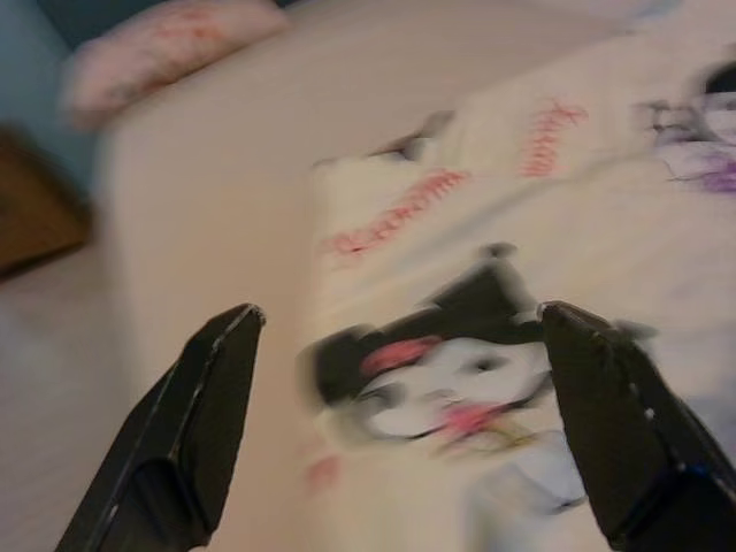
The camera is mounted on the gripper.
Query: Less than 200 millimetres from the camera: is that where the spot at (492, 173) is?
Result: no
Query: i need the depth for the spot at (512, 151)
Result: Maybe 551 millimetres.
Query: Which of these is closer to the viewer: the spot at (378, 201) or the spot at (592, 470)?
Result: The spot at (592, 470) is in front.
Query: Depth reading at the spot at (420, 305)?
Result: 367 millimetres.
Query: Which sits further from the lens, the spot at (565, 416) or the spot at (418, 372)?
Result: the spot at (418, 372)
